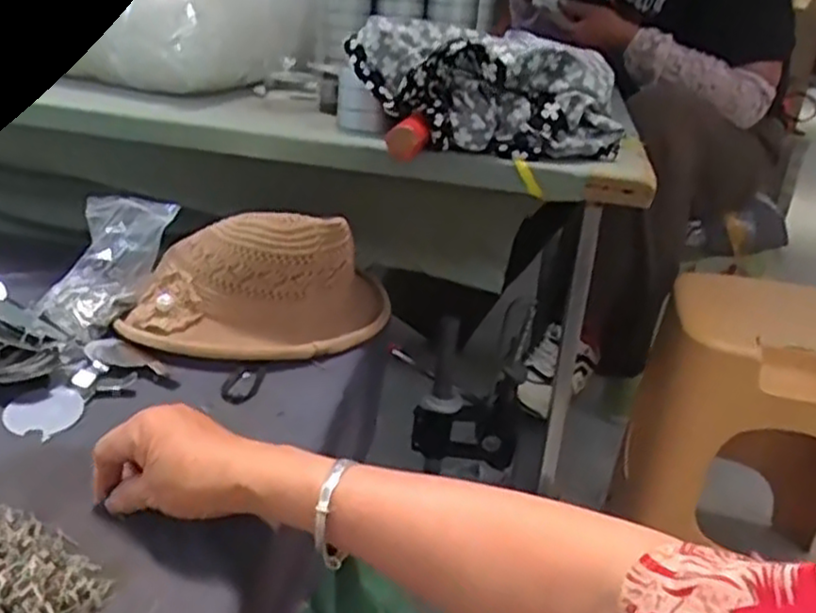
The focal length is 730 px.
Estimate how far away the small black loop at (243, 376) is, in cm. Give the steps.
Edges: (262, 365), (231, 403)
True span ≈ 4.2 cm
Span in pixels = √((262 − 231)² + (403 − 365)²) = 49 px
Depth = focal length × true span / span in pixels = 730 × 4.2 / 49 = 62.6 cm
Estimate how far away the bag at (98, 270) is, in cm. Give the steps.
Edges: (139, 198), (69, 338)
True span ≈ 14.9 cm
Span in pixels = √((139 − 69)² + (338 − 198)²) = 157 px
Depth = focal length × true span / span in pixels = 730 × 14.9 / 157 = 69.3 cm
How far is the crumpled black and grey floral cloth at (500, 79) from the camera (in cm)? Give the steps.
Edges: (346, 53), (614, 82)
True span ≈ 25.0 cm
Span in pixels = √((614 − 346)² + (82 − 53)²) = 270 px
Depth = focal length × true span / span in pixels = 730 × 25.0 / 270 = 67.6 cm
